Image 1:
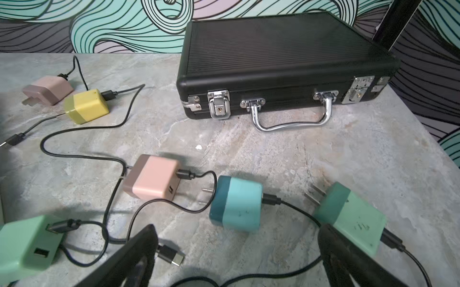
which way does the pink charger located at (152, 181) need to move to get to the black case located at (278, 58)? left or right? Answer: Right
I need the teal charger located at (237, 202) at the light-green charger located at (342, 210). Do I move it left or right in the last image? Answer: Right
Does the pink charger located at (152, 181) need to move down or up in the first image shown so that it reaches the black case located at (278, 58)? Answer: Up
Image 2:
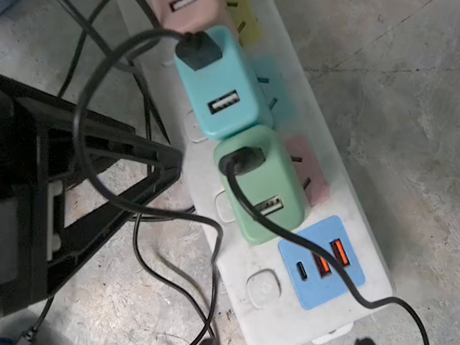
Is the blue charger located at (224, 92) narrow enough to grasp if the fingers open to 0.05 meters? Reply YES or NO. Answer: YES
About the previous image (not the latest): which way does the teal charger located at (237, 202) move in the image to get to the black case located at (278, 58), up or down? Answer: Up
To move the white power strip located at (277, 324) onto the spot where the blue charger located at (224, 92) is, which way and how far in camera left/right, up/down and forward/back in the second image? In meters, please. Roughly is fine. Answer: 0.02 meters left, then 0.10 meters up, then 0.04 meters back
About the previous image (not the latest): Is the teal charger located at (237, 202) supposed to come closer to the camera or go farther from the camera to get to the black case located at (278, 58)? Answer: Farther
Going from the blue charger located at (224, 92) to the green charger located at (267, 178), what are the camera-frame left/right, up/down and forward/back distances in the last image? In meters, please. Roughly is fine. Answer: 0.02 meters right, then 0.03 meters down, then 0.00 meters back
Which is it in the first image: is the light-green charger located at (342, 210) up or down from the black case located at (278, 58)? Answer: Down
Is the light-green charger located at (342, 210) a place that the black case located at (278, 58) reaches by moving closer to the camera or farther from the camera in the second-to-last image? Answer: Closer
